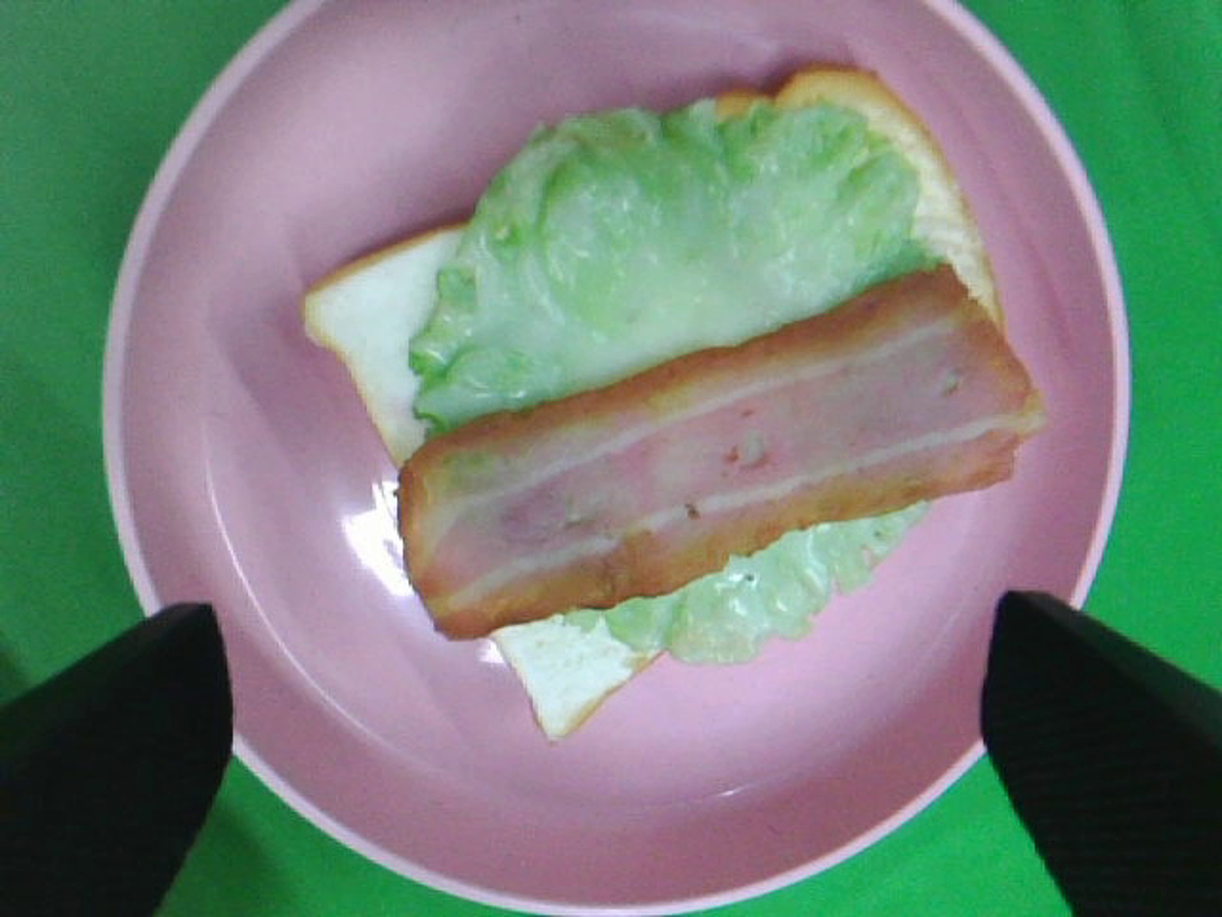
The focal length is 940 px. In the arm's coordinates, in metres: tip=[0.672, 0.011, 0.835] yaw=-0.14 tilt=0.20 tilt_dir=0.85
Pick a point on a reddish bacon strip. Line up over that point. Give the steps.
Reddish bacon strip: at (617, 491)
Going straight down, the gripper lands at: (560, 504)
Error right in the image ≈ 0.012 m
Error up in the image ≈ 0.003 m
Image right, in the arm's axes = (cos(yaw), sin(yaw)) = (cos(-0.14), sin(-0.14)) = (0.990, -0.140)
Image up, in the arm's axes = (-sin(yaw), cos(yaw)) = (0.140, 0.990)
Move = error right × image right + error up × image up = 0.012 × (0.990, -0.140) + 0.003 × (0.140, 0.990) = (0.012, 0.001) m
Target = tip + move = (0.672, 0.011) + (0.012, 0.001) = (0.684, 0.012) m
Length of the move = √(0.012² + 0.001²) = 0.012 m
Lined up before the move (within 0.02 m)? 0.012 < 0.02, so yes
